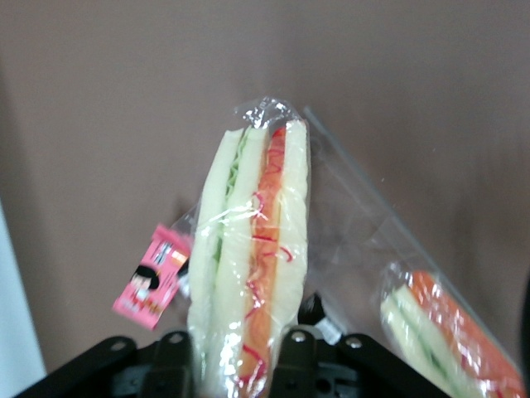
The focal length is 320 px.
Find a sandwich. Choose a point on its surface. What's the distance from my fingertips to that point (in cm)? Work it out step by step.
Where the fingertips would meet: at (248, 309), depth ≈ 15.5 cm
Sandwich: at (249, 254), depth ≈ 12.6 cm
Forward = object depth − fingertip depth = 12.6 − 15.5 = -2.9 cm
Right of the fingertips ≈ 0.2 cm
Down from the fingertips ≈ -3.1 cm
Total distance = √(forward² + right² + down²) = √((-2.9)² + 0.2² + (-3.1)²) = 4.2 cm
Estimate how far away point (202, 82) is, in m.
0.363
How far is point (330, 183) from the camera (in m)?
0.371
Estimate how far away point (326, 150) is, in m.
0.365
